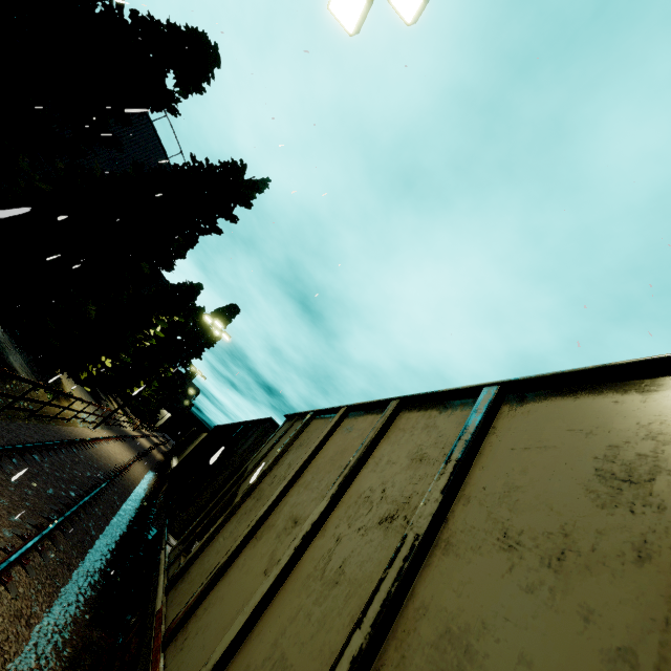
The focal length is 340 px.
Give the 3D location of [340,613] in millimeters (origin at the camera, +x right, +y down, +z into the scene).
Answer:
(26, 1533, 1848)

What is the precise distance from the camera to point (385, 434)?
311 centimetres

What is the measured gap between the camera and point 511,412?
2.11 metres

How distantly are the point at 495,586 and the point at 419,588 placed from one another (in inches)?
15.5

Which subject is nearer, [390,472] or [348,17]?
[390,472]

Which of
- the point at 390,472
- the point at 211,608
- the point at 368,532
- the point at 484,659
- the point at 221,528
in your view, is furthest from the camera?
the point at 221,528

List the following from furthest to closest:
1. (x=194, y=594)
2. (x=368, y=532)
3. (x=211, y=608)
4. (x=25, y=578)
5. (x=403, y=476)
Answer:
(x=25, y=578), (x=194, y=594), (x=211, y=608), (x=403, y=476), (x=368, y=532)

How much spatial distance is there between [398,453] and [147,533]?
12.6 meters

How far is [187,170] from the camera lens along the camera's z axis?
16172 millimetres

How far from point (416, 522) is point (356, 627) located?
0.56m

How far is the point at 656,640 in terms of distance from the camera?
37.3 inches

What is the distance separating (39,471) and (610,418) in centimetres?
1195

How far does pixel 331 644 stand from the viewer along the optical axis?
1731 mm

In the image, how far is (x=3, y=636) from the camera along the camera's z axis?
404 centimetres

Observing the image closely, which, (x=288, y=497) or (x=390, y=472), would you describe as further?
(x=288, y=497)

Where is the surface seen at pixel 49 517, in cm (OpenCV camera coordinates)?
(-594, 378, 698)

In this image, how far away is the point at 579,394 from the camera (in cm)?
183

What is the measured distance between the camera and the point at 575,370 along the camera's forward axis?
1850 mm

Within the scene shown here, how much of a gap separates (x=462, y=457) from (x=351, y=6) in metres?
7.90

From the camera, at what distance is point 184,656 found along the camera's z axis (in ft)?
8.71

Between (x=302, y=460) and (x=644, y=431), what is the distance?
320 centimetres

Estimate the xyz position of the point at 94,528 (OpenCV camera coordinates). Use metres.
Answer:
(-6.22, 5.00, 8.67)

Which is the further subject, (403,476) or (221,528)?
(221,528)
